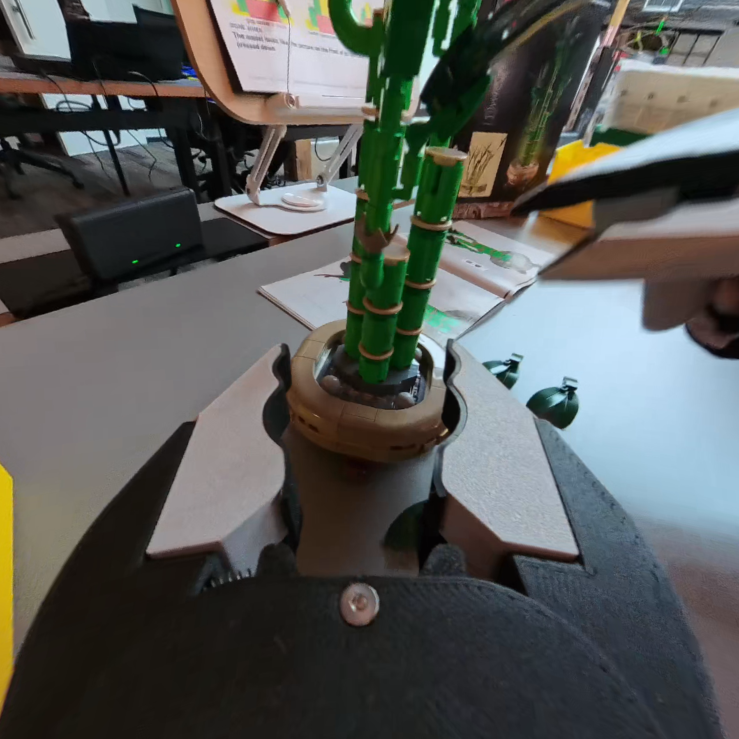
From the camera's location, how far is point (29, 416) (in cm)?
20.0

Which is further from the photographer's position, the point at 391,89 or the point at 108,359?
the point at 108,359

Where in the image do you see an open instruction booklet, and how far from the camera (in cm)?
[466,273], 39.3 cm

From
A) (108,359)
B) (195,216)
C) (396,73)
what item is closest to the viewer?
(396,73)

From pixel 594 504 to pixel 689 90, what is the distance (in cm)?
101.9

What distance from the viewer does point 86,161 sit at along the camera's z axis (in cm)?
300.9

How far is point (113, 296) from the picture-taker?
0.982 ft

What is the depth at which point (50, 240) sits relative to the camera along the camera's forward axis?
14.34 inches

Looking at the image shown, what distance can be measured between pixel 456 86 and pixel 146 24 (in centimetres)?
161.3

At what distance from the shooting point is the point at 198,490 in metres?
0.07

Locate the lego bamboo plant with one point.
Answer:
(384, 252)

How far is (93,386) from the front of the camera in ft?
0.73

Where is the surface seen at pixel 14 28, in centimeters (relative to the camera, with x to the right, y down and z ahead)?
(-265.7, -254.9, 251.9)

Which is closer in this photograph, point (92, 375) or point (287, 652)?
point (287, 652)

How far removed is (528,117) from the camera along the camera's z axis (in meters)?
0.49

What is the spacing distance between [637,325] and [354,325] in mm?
353

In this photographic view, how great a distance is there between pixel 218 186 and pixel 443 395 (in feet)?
7.31

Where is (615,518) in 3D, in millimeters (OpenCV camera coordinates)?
(49, 30, 65)

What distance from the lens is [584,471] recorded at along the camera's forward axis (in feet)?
0.25
